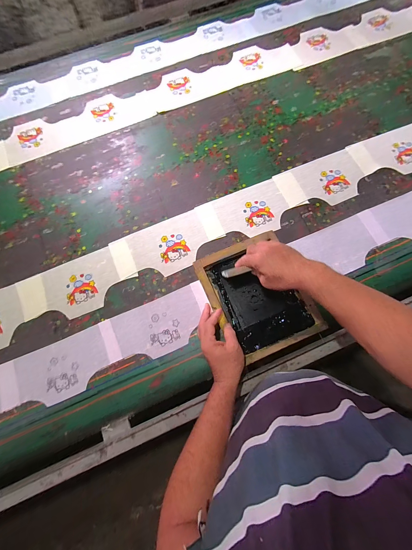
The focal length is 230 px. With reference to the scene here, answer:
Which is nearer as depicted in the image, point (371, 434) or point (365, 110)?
point (371, 434)

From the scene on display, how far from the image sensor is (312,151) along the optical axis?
0.694 meters

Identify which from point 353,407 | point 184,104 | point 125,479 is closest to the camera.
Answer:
point 353,407

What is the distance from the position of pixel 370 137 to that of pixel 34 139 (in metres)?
1.042

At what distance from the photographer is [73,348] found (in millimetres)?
561

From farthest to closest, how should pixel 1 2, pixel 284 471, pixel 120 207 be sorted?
1. pixel 1 2
2. pixel 120 207
3. pixel 284 471

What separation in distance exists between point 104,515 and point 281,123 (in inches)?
79.60

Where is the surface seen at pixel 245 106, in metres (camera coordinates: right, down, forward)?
(0.131, -0.555, 0.757)

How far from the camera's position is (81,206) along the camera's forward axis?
2.193ft

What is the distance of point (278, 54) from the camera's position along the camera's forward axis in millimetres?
797

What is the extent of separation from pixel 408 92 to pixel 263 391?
1028mm

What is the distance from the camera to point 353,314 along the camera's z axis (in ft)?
1.230

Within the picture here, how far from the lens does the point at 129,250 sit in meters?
0.627

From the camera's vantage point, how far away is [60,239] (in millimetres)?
642

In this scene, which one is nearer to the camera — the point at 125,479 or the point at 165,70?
the point at 165,70

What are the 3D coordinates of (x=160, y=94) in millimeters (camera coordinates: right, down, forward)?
(-150, -598, 760)

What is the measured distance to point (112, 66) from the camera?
801mm

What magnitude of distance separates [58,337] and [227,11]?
1252mm

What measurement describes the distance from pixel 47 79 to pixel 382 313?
118.3 centimetres

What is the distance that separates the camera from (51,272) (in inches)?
24.15

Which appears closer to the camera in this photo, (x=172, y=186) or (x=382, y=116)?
(x=172, y=186)

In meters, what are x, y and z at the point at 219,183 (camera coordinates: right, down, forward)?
(0.041, -0.269, 0.675)

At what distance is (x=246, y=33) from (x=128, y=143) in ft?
1.972
